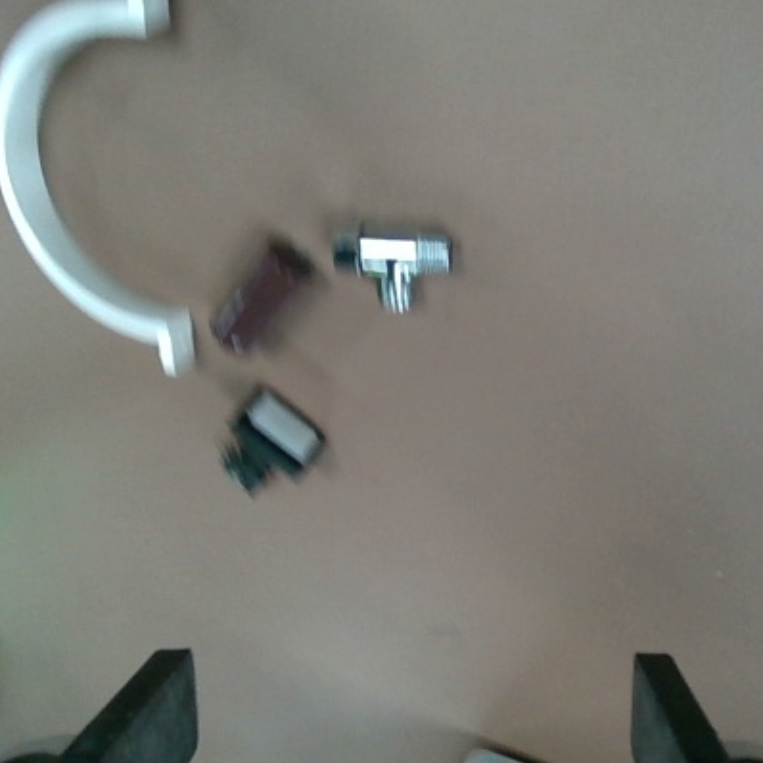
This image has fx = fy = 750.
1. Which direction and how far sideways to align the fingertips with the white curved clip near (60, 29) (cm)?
17.5cm to the left
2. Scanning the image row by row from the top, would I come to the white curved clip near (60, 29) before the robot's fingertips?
yes
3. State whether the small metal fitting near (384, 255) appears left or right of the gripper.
left
